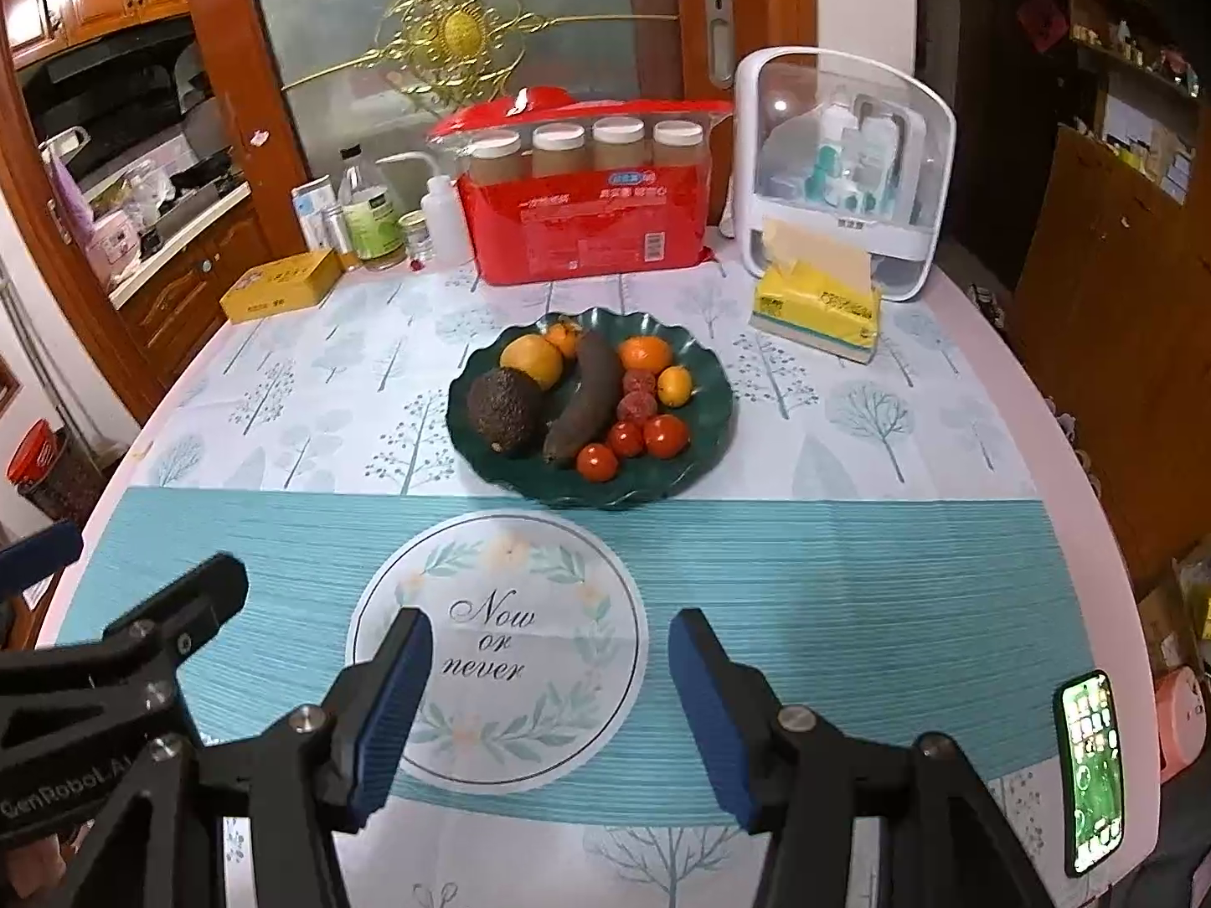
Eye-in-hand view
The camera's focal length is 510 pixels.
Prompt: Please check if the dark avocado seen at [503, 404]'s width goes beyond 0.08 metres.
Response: no

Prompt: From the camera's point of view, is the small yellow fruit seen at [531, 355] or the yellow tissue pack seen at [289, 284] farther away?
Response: yellow tissue pack

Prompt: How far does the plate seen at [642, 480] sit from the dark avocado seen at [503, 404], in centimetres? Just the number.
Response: 11.8

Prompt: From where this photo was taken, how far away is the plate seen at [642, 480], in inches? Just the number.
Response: 14.8

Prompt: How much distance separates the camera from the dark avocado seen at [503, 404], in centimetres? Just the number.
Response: 38.2

